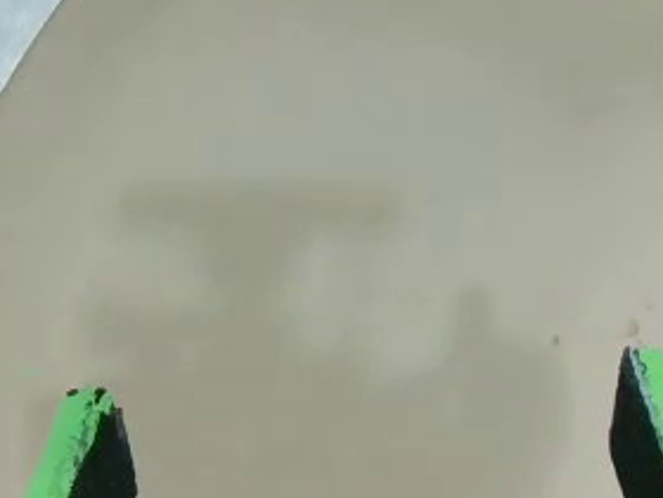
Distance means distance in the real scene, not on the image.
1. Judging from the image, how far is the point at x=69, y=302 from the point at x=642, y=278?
176 mm
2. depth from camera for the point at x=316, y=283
250 mm
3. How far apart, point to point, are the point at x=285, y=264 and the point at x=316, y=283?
11 mm
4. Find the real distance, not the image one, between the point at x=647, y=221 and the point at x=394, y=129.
87 mm
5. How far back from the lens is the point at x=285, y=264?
249 mm
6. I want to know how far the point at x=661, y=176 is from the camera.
264 mm
